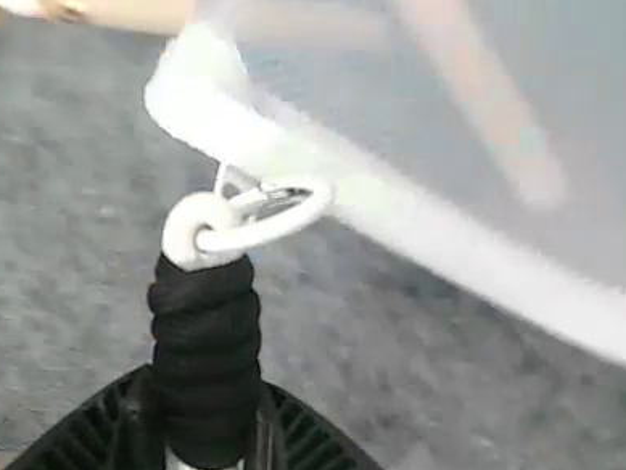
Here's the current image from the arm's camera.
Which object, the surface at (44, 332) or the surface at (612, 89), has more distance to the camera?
the surface at (44, 332)
